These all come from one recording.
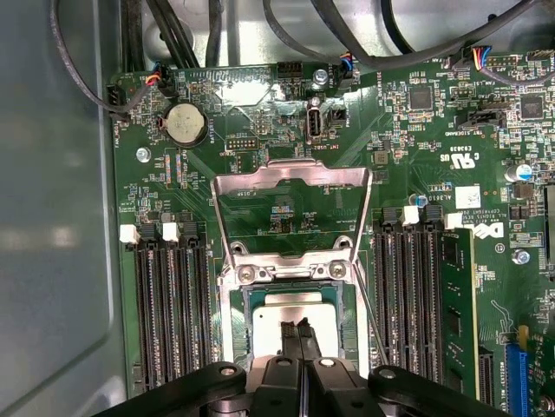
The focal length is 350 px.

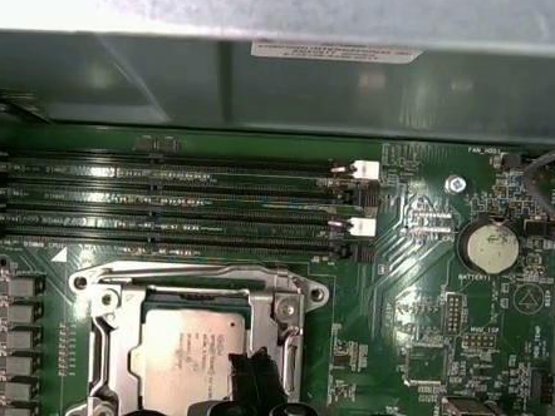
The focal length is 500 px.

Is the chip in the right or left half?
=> left
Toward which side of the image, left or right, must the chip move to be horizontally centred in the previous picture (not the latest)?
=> left
